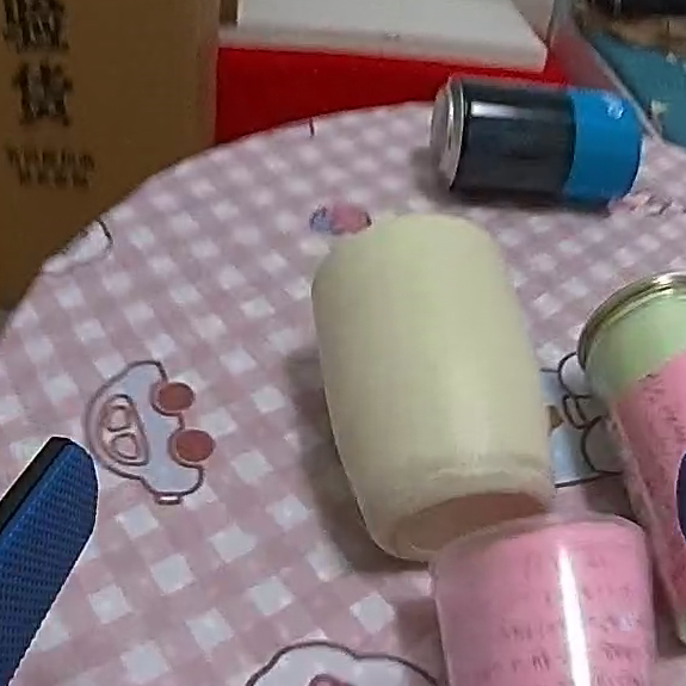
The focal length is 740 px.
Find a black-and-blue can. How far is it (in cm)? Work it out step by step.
Location: (501, 137)
Endpoints: (531, 198), (541, 85)
Apparent size = sqrt((541 - 531)^2 + (198 - 85)^2) = 113 px
True size: about 6.4 cm
Depth = focal length * true size / apparent size = 740 * 6.4 / 113 = 41.9 cm
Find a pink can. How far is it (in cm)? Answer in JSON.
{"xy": [548, 623], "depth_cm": 16.9}
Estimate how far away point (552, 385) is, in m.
0.32
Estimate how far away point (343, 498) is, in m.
0.26
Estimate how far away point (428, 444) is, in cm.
20.8
